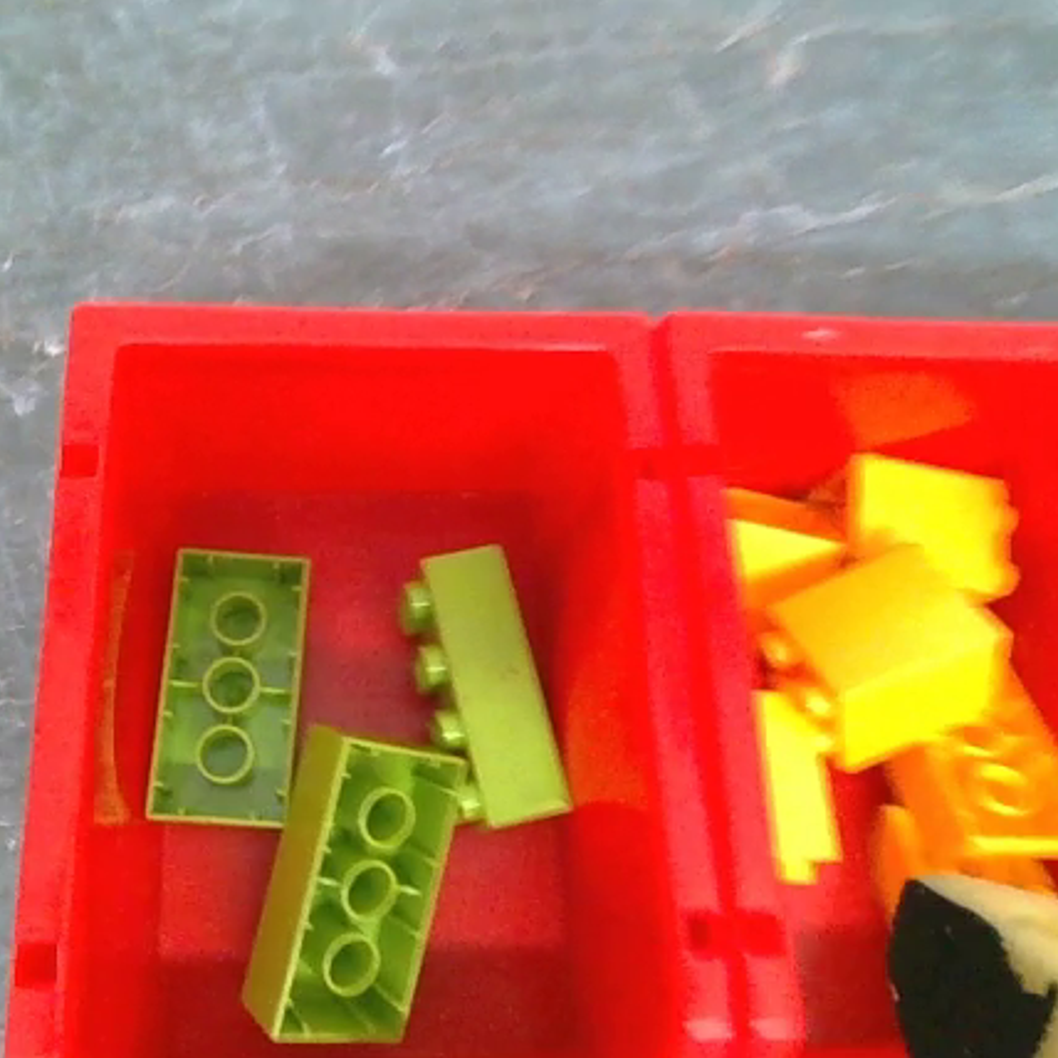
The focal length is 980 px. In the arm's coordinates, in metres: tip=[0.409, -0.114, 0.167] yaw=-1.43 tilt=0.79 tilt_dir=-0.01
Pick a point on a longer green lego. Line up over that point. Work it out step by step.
Longer green lego: at (374, 814)
Going straight down, the gripper lands at: (337, 914)
Error right in the picture ≈ 0.008 m
Error up in the picture ≈ 0.021 m
Picture right, in the arm's axes = (cos(yaw), sin(yaw)) = (cos(-1.43), sin(-1.43)) = (0.140, -0.990)
Picture up, in the arm's axes = (-sin(yaw), cos(yaw)) = (0.990, 0.140)
Move = error right · picture right + error up · picture up = 0.008 · (0.140, -0.990) + 0.021 · (0.990, 0.140) = (0.022, -0.005) m
Target = tip + move = (0.409, -0.114) + (0.022, -0.005) = (0.431, -0.119) m
Distance to move = √(0.022² + (-0.005)²) = 0.023 m
Already lined up (within 0.02 m)? 0.023 ≥ 0.02, so no
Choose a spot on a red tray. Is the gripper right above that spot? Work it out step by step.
Red tray: at (634, 999)
Going straight down, the gripper lands at: (337, 914)
Error right in the picture ≈ 0.057 m
Error up in the picture ≈ -0.016 m
Picture right, in the arm's axes = (cos(yaw), sin(yaw)) = (cos(-1.43), sin(-1.43)) = (0.140, -0.990)
Picture up, in the arm's axes = (-sin(yaw), cos(yaw)) = (0.990, 0.140)
Move = error right · picture right + error up · picture up = 0.057 · (0.140, -0.990) + (-0.016) · (0.990, 0.140) = (-0.008, -0.059) m
Target = tip + move = (0.409, -0.114) + (-0.008, -0.059) = (0.401, -0.173) m
Distance to move = √((-0.008)² + (-0.059)²) = 0.060 m
Lined up (within 0.02 m)? 0.060 ≥ 0.02, so no
